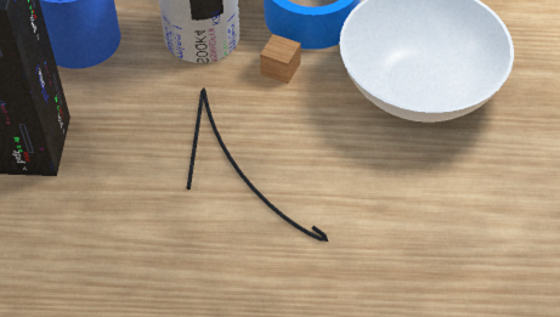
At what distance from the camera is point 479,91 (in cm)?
99.3

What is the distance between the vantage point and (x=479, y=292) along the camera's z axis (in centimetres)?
88.2

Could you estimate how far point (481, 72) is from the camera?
3.306 feet

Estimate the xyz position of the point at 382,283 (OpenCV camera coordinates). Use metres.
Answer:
(0.086, 0.105, 0.888)

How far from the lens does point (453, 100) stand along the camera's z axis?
100.3 centimetres

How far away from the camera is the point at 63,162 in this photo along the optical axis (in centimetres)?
97.0

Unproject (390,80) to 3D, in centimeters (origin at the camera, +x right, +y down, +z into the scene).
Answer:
(10.6, -7.5, 101.9)

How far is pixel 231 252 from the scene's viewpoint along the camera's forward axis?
2.985ft

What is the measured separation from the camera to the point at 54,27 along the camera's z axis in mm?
994

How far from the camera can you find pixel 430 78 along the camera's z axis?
1.021 m

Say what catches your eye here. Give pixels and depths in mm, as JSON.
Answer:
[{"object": "bowl", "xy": [425, 51], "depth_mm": 1040}]
